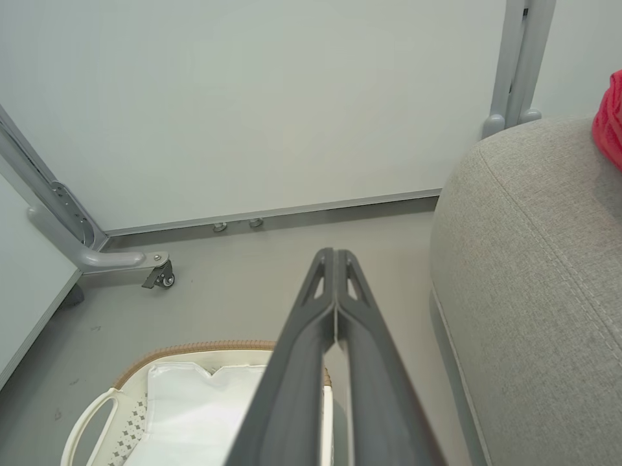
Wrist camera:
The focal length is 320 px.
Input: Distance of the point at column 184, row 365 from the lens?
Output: 46.1 cm
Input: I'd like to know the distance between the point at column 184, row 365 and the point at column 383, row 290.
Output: 38.2 cm
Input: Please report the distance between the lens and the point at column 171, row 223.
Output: 84.0 cm
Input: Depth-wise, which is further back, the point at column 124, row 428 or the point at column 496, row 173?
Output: The point at column 124, row 428
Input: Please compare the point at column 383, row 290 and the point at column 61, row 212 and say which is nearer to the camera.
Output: The point at column 383, row 290
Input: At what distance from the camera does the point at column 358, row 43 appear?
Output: 54.5 cm
